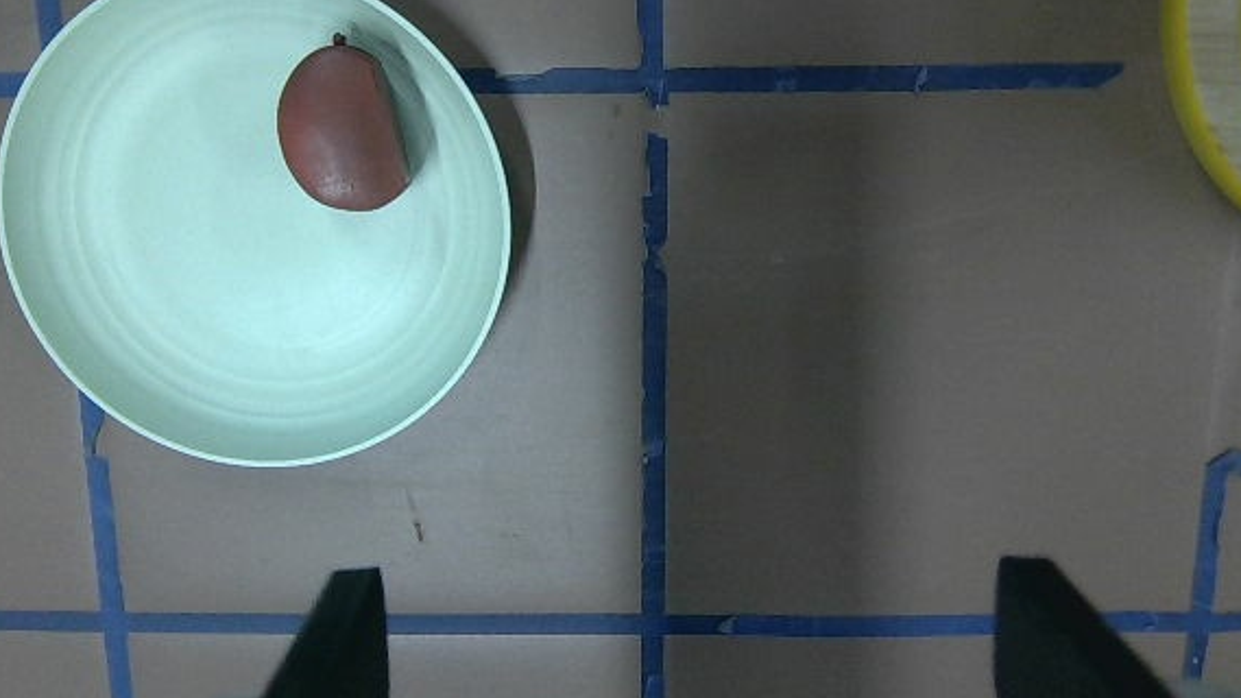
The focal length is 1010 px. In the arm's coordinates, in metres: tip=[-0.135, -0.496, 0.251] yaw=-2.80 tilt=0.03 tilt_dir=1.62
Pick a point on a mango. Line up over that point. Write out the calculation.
Mango: pixel (345, 125)
Going straight down, the gripper lands at: (645, 278)
Error right in the picture ≈ -0.109 m
Error up in the picture ≈ 0.067 m
Picture right, in the arm's axes = (cos(yaw), sin(yaw)) = (cos(-2.80), sin(-2.80)) = (-0.942, -0.335)
Picture up, in the arm's axes = (-sin(yaw), cos(yaw)) = (0.335, -0.942)
Move = error right × picture right + error up × picture up = -0.109 × (-0.942, -0.335) + 0.067 × (0.335, -0.942) = (0.125, -0.027) m
New position = tip + move = (-0.135, -0.496) + (0.125, -0.027) = (-0.010, -0.523) m
Length of the move = √(0.125² + (-0.027)²) = 0.128 m
Lined up already (within 0.02 m)? 0.128 ≥ 0.02, so no
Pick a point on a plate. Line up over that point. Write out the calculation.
Plate: pixel (232, 315)
Going straight down, the gripper lands at: (645, 278)
Error right in the picture ≈ -0.173 m
Error up in the picture ≈ -0.012 m
Picture right, in the arm's axes = (cos(yaw), sin(yaw)) = (cos(-2.80), sin(-2.80)) = (-0.942, -0.335)
Picture up, in the arm's axes = (-sin(yaw), cos(yaw)) = (0.335, -0.942)
Move = error right × picture right + error up × picture up = -0.173 × (-0.942, -0.335) + (-0.012) × (0.335, -0.942) = (0.159, 0.069) m
New position = tip + move = (-0.135, -0.496) + (0.159, 0.069) = (0.024, -0.427) m
Length of the move = √(0.159² + 0.069²) = 0.173 m
Lined up already (within 0.02 m)? 0.173 ≥ 0.02, so no
